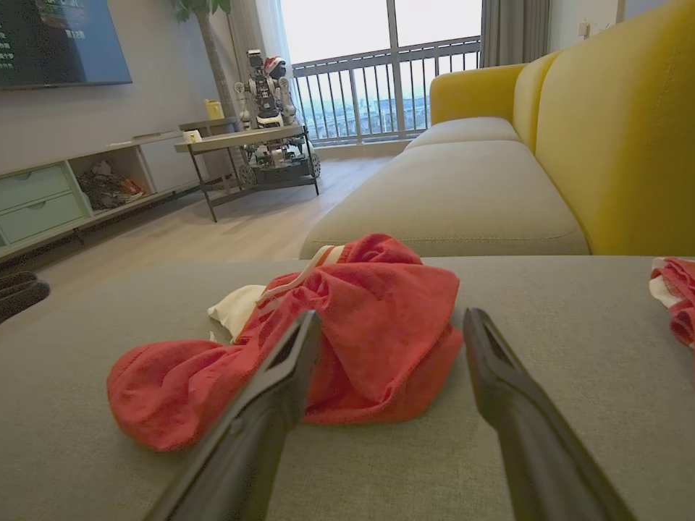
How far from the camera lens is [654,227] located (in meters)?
0.48

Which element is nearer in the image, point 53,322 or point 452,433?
point 452,433

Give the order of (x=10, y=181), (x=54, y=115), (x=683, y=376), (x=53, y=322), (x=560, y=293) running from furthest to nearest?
(x=54, y=115) > (x=10, y=181) > (x=53, y=322) > (x=560, y=293) > (x=683, y=376)

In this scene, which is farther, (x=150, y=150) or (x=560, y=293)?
(x=150, y=150)

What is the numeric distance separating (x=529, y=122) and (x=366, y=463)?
1.69 meters

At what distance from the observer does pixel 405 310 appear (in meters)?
0.23

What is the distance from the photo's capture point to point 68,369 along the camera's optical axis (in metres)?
0.36

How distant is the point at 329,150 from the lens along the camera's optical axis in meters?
4.18

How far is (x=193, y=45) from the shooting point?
341.9 centimetres

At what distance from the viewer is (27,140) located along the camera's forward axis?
2.19m

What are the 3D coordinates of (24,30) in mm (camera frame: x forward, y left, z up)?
(2142, 1783, 1276)

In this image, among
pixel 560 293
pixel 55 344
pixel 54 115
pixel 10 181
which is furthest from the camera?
pixel 54 115

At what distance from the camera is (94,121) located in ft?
8.44

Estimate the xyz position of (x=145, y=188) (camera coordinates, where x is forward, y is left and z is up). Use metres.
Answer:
(2.612, 1.365, 0.485)

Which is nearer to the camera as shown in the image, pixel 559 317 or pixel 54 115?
pixel 559 317

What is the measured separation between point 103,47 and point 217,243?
1.76 metres

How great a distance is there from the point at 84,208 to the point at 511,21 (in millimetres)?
3516

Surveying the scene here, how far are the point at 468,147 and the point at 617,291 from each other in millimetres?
1161

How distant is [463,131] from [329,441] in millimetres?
1985

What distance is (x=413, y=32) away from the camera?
11.834 ft

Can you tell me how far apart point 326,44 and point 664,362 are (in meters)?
4.42

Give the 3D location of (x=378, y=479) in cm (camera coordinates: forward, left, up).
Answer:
(19.5, -1.8, -12.6)

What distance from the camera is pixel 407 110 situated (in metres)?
3.89
